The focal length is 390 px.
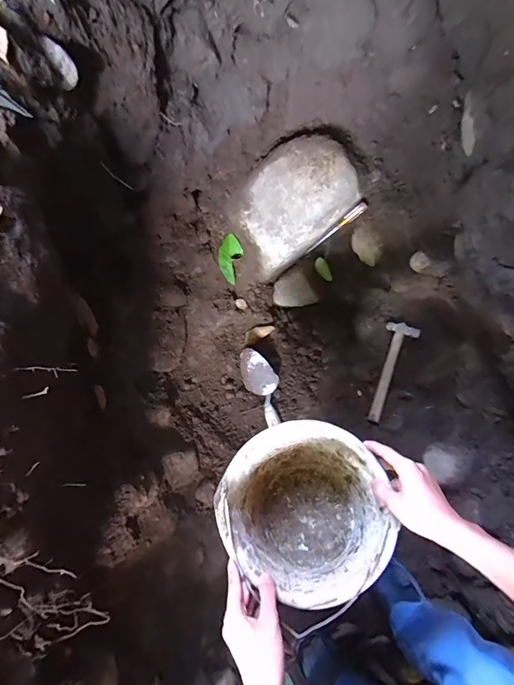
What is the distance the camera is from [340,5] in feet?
2.44

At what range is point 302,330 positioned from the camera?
3.646 feet

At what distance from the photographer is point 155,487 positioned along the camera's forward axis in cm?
85.5

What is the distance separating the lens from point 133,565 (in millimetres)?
816

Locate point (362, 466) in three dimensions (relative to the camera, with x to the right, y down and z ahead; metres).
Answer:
(0.160, 0.189, 0.594)

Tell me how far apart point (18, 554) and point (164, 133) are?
29.05 inches

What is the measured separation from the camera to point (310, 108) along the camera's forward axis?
0.92 m

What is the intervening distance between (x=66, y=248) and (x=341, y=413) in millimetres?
752

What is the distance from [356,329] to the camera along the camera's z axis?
1063mm

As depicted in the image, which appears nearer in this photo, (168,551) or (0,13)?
(0,13)

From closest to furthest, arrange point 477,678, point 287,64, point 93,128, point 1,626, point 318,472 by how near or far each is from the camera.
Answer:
1. point 1,626
2. point 477,678
3. point 93,128
4. point 318,472
5. point 287,64

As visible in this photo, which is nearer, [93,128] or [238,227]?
[93,128]

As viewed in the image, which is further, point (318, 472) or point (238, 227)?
point (238, 227)

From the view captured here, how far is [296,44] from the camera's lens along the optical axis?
81.0 cm

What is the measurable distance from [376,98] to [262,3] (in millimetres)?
298

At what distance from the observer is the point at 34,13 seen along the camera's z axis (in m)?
0.46

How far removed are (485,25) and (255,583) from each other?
0.96 meters

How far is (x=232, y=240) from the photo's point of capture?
1.04 metres

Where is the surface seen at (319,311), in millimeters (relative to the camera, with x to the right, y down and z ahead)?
(175, -86, 1089)

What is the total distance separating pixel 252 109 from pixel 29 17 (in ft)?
1.60

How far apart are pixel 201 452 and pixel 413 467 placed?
1.938ft

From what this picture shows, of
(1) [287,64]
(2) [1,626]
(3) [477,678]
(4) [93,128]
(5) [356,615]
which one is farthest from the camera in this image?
(5) [356,615]

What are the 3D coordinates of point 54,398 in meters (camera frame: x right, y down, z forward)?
(-0.374, 0.103, 0.718)
